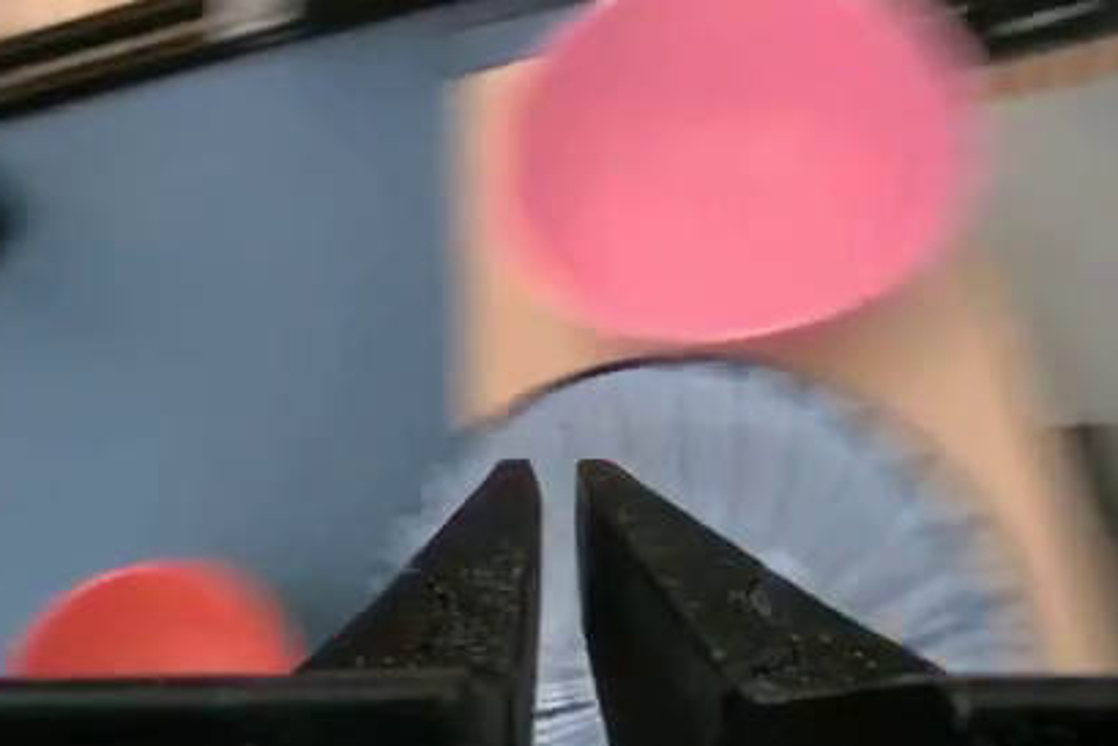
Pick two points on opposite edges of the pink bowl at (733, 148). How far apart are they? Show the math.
Actual size: about 14.9 cm
Edges: (496, 153), (974, 153)
Size in pixels = 974 - 496 = 478 px
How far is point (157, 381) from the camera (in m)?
0.604
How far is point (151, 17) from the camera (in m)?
0.749
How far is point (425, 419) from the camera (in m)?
0.535
